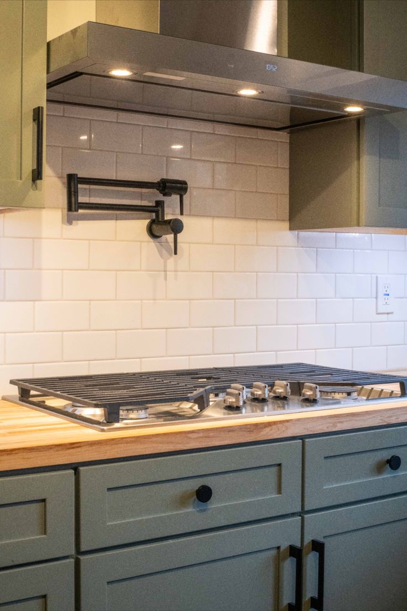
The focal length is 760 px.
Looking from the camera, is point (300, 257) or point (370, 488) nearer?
point (370, 488)

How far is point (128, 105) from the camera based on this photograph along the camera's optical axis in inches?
94.8

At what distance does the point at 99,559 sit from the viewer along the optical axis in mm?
1596

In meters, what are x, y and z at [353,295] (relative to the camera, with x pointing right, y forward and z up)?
(0.57, 2.89, 0.04)

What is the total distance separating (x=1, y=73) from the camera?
186 cm

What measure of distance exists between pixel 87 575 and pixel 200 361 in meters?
1.08

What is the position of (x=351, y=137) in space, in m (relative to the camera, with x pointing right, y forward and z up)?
(0.49, 2.52, 0.55)

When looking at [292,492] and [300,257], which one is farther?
[300,257]

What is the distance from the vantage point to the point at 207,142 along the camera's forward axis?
101 inches

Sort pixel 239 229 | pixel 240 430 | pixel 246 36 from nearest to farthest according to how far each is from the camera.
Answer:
pixel 240 430, pixel 246 36, pixel 239 229

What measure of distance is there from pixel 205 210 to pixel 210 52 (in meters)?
0.68

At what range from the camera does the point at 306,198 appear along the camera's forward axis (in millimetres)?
2688

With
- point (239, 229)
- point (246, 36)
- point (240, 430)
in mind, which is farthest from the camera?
point (239, 229)

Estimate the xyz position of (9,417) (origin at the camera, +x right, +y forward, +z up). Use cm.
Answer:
(-47, 185, -27)

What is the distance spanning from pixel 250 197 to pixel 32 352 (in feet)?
3.07

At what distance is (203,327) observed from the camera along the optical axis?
101 inches

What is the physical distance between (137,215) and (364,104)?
2.55 feet

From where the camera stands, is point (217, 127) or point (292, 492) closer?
point (292, 492)

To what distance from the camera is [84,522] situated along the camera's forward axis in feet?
5.16

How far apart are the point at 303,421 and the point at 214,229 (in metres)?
0.92

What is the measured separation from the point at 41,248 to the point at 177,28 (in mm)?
742

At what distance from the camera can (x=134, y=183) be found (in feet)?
7.87

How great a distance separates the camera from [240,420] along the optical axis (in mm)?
1813
